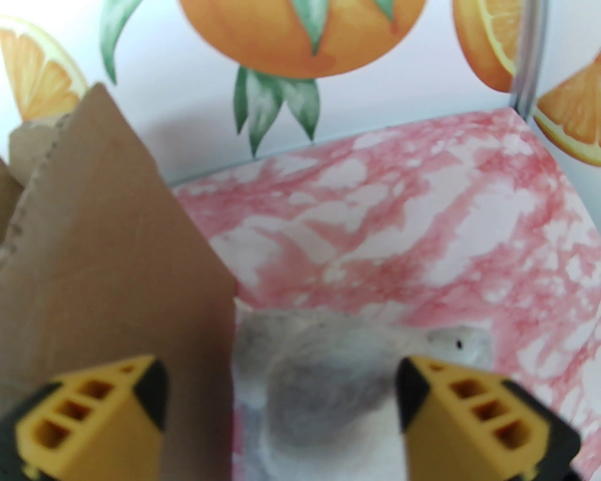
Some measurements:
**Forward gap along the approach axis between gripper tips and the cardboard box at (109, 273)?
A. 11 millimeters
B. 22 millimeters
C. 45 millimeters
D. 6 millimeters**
C

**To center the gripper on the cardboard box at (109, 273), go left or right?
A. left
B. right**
A

